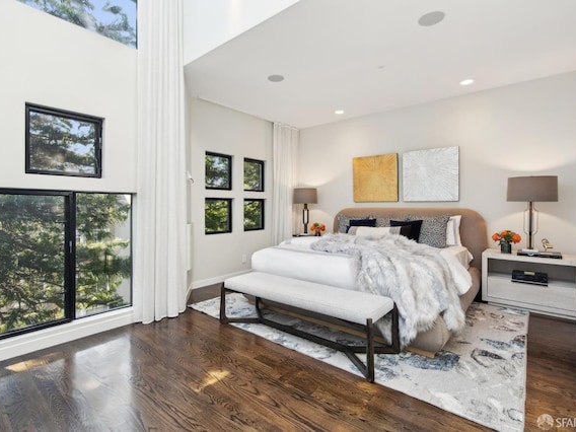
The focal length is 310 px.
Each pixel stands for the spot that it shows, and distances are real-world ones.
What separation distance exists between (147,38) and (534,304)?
16.8ft

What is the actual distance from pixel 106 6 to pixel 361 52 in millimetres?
2622

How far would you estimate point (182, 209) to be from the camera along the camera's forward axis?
3.53 meters

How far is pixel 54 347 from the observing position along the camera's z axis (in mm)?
2622

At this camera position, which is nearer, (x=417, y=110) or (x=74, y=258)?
(x=74, y=258)

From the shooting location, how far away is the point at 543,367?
232cm

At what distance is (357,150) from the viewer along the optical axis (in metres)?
5.46

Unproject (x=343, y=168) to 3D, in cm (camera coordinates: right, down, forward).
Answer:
(100, -86, 564)

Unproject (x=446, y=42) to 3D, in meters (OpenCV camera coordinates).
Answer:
(1.51, -1.66, 2.98)

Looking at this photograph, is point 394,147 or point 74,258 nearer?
point 74,258

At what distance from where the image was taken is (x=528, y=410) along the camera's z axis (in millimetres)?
1816

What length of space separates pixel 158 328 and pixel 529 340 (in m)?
3.47

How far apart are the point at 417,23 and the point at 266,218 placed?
149 inches

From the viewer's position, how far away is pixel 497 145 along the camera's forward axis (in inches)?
164

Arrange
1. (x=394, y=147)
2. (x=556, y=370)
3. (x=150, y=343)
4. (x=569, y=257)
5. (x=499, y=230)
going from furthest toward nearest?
(x=394, y=147), (x=499, y=230), (x=569, y=257), (x=150, y=343), (x=556, y=370)

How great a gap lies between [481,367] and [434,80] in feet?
10.6

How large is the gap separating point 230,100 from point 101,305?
3.21 meters

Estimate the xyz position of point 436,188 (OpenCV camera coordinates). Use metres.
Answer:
(2.19, -0.41, 4.62)

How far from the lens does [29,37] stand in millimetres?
2521

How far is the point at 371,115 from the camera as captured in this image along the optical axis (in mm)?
5274

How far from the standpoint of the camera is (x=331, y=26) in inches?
107

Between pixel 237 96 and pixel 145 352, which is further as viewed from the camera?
pixel 237 96

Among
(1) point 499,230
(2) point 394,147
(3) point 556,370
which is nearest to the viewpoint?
(3) point 556,370
